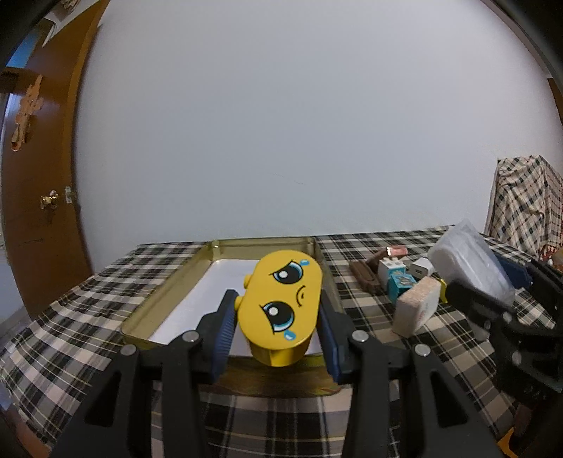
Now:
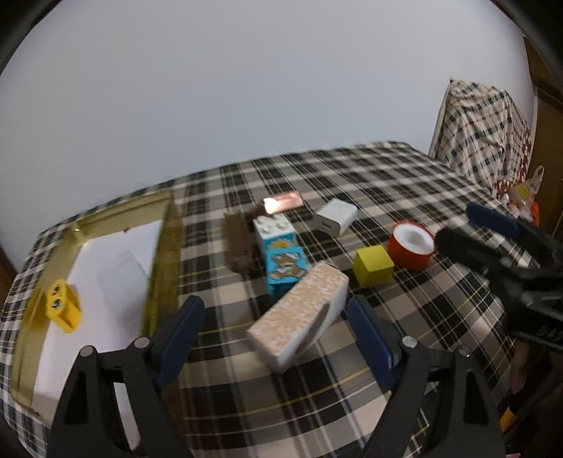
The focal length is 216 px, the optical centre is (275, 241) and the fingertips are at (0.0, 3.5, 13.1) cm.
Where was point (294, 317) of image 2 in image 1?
[419, 294]
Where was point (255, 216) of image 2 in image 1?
[381, 257]
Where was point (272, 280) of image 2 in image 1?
[399, 286]
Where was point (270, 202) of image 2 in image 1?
[390, 249]
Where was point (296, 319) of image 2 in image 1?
[420, 295]
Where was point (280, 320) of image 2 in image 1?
[412, 295]
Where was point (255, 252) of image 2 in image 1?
[378, 280]
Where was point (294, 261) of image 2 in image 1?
[409, 280]
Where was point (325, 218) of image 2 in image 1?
[418, 266]
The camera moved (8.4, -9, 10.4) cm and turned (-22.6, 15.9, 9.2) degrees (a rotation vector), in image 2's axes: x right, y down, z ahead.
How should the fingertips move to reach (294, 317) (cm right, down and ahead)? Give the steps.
Match in image 1: (419, 294)
Lens distortion: significant, but it mostly cancels in the depth
Without the rotation = (419, 294) rotated by (22.6, -15.9, -9.2) degrees = (343, 190)
Disparity in y = 190 - 317 = -127 px
Pixels from centre = 190 - 241 = -51 px
Depth = (focal length * move down - pixels from centre * move ahead) / disparity = (216 * (-9) - (-51) * 10.4) / (-127) = (-1944 - (-530.4)) / (-127) = -1413.6 / (-127) = 11.1 cm
Right of the camera: about 1.1 cm
Down from the camera: about 4.1 cm
Offset = (right, down, depth) - fingertips = (1.1, 4.1, 11.1) - (0.0, 3.5, 13.1) = (1.1, 0.6, -2.0) cm
If I closed now, would that point be between the fingertips? yes
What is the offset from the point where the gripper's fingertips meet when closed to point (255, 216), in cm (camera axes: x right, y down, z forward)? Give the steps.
Match in image 1: (381, 257)
Lens distortion: too large to triangulate
Depth: about 22.6 cm
Right of the camera = (x - centre x) * depth / focal length = (255 - 275) * 22.6 / 216 = -2.1 cm
Down from the camera = (y - centre y) * depth / focal length = (216 - 241) * 22.6 / 216 = -2.6 cm
Offset = (right, down, depth) - fingertips = (-2.1, -2.6, 22.6) - (0.0, 3.5, 13.1) = (-2.1, -6.1, 9.5) cm
If I closed now, would that point be between the fingertips? no
